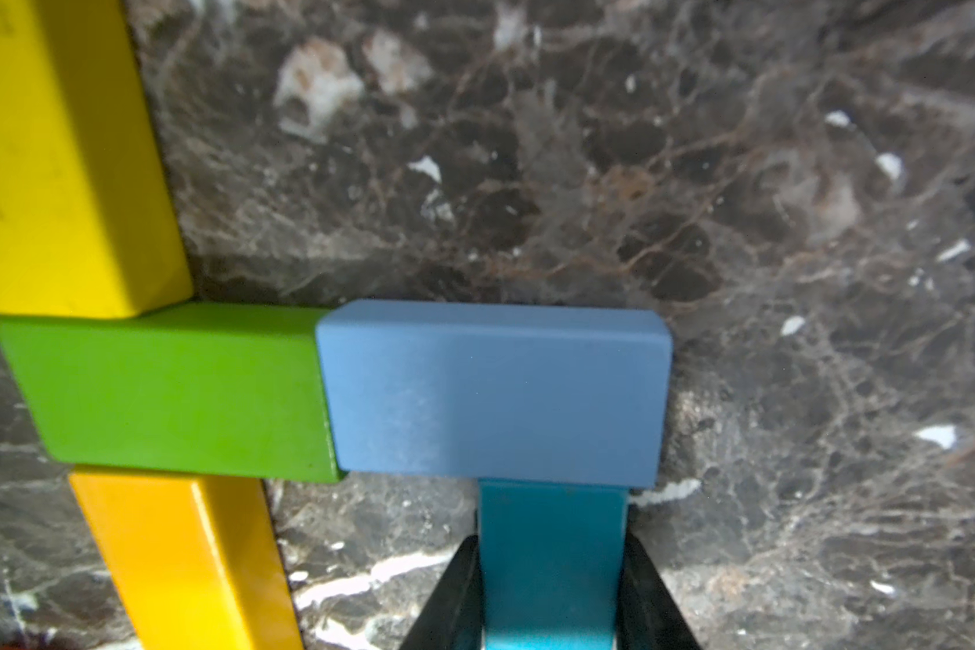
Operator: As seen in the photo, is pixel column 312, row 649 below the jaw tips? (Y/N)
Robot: Y.
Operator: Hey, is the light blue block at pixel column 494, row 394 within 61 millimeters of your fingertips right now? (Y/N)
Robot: Y
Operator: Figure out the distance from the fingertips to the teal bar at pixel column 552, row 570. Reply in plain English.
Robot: The teal bar at pixel column 552, row 570 is located 1.7 centimeters from the end effector's fingertips.
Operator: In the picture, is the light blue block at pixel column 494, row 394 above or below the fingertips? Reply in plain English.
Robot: The light blue block at pixel column 494, row 394 appears above the fingertips in the picture.
